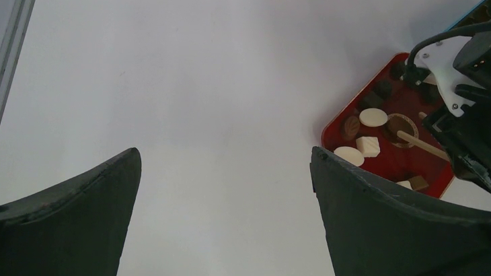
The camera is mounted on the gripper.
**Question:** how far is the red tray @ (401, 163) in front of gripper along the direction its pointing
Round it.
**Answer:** about 5 inches

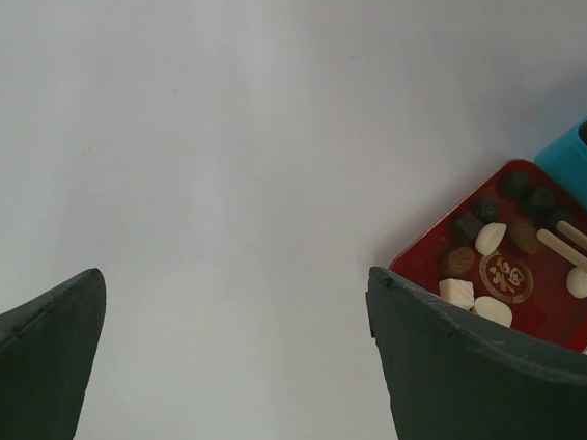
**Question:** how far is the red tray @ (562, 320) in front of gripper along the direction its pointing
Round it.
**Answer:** about 4 inches

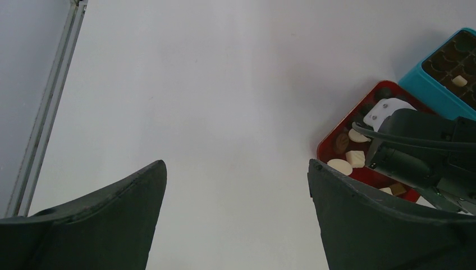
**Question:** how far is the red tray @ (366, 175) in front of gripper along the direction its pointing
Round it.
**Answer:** about 5 inches

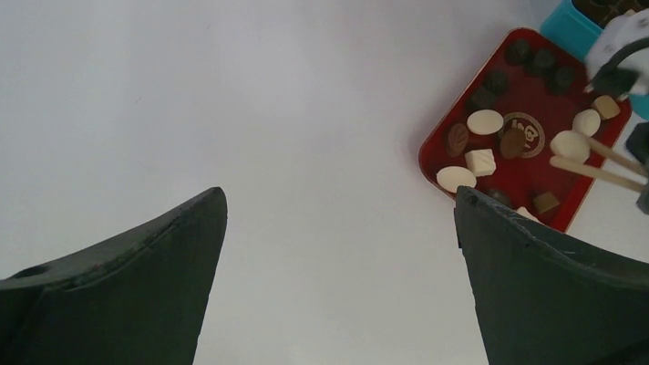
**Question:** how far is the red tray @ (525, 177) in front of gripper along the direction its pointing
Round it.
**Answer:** about 6 inches

